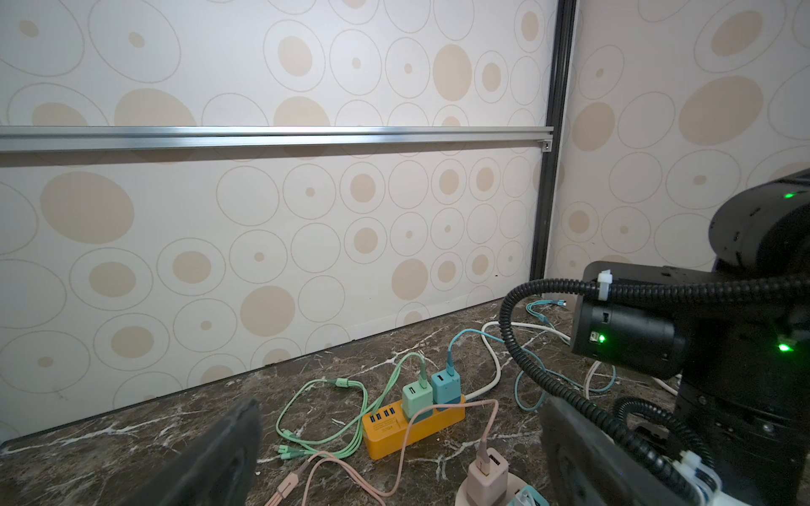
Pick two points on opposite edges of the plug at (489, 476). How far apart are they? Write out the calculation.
True size ≈ 4.3 cm
Edge pixels: (467, 476), (507, 476)
Size in the image = 507 − 467 = 40 px
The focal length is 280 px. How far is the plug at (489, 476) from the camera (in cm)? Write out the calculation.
Distance from the camera = focal length × true size / size in the image = 280 × 4.3 / 40 = 30.1 cm
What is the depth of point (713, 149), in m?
0.519
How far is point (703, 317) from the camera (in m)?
0.177
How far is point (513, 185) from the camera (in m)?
0.794
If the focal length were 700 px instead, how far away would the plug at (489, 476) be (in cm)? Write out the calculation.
Distance from the camera = focal length × true size / size in the image = 700 × 4.3 / 40 = 75.2 cm
